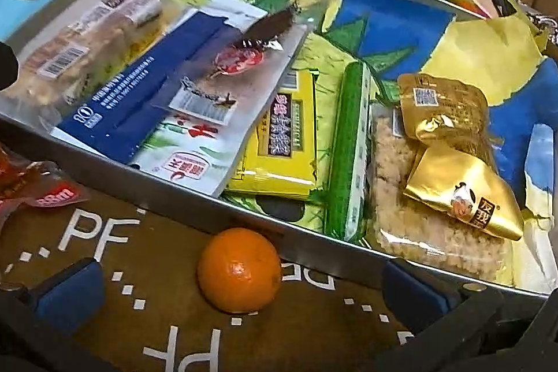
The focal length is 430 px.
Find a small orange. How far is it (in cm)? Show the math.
Location: (239, 271)
Edge pixels: (225, 311), (254, 231)
Size in the image = √((254 - 225)² + (311 - 231)²) = 85 px
Physical size ≈ 3.3 cm
Distance = focal length × physical size / size in the image = 430 × 3.3 / 85 = 16.7 cm
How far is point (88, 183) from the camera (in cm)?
19.4
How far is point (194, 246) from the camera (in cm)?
18.2
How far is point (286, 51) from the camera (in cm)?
24.9
